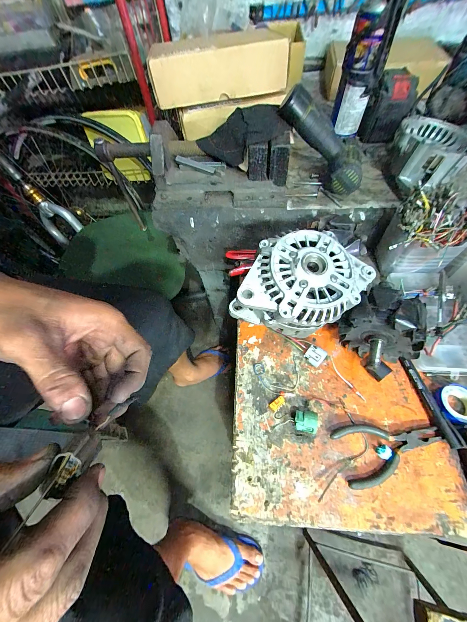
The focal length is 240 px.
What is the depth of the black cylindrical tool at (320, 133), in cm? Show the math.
Edge pixels: (293, 88), (356, 189)
Actual size across the line of sight ≈ 21.0 cm
Size in pixels = √((356 - 293)² + (189 - 88)²) = 119 px
Distance from the camera = focal length · actual size / size in pixels = 240 · 21.0 / 119 = 42.4 cm
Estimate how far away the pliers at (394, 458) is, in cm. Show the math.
Edge pixels: (329, 436), (441, 439)
Actual size across the line of sight ≈ 14.1 cm
Size in pixels = √((441 - 329)² + (439 - 436)²) = 112 px
Distance from the camera = focal length · actual size / size in pixels = 240 · 14.1 / 112 = 30.2 cm
